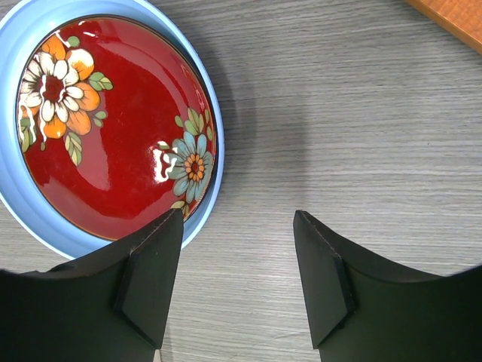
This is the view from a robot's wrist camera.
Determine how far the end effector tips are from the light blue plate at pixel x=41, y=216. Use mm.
Approximately 183 mm.
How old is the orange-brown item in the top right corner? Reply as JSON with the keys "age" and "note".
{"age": null, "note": "The photo doesn't show how old it is."}
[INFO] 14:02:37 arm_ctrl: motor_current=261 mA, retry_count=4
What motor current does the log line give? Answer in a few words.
261 mA
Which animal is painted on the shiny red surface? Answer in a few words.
No animal, it has flowers.
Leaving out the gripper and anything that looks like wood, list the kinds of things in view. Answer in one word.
Dishes
